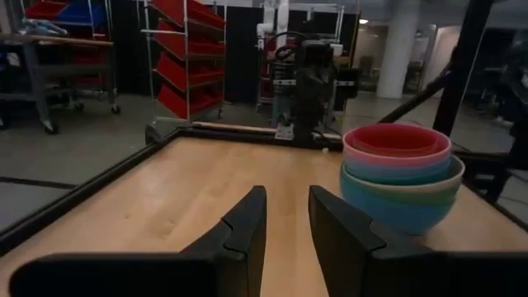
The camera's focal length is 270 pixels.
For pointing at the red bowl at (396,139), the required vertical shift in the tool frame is down.
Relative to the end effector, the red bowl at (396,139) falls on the right.
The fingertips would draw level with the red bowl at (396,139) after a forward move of 34.1cm.
